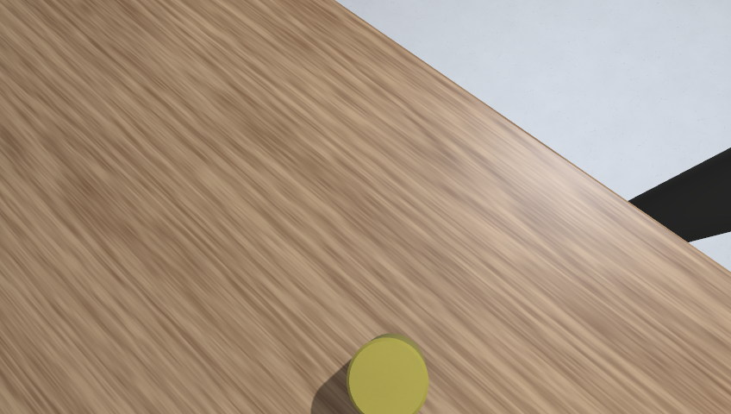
1. Need depth of the spot at (653,97) from the camera. [cm]
98.3 cm
2. Who's farther from the camera here, the spot at (457,24) or the spot at (373,358)?
The spot at (457,24)
3. closest to cam between the cylinder at (388,376) and the spot at (719,179)?
The cylinder at (388,376)
